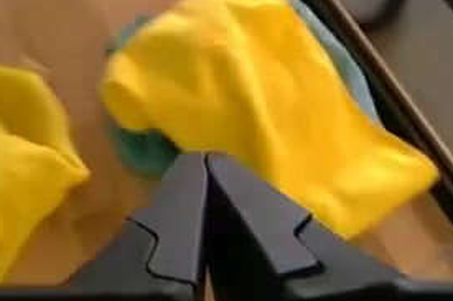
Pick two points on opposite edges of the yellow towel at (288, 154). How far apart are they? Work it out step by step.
Real size: about 19.2 cm
Opposite edges: (160, 17), (360, 231)
Apparent size = sqrt((360 - 160)^2 + (231 - 17)^2) = 293 px
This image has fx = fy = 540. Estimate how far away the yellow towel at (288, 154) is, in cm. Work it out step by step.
Depth = focal length * real size / apparent size = 540 * 19.2 / 293 = 35.4 cm
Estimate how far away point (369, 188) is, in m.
0.356
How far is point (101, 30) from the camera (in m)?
0.458
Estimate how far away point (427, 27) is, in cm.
177.8
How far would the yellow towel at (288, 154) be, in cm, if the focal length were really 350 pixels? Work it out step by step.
Depth = focal length * real size / apparent size = 350 * 19.2 / 293 = 22.9 cm
